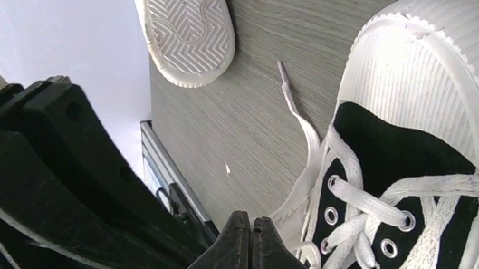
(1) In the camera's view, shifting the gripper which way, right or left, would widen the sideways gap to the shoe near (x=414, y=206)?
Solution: Left.
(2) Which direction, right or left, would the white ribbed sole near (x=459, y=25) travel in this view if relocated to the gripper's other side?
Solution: Left.
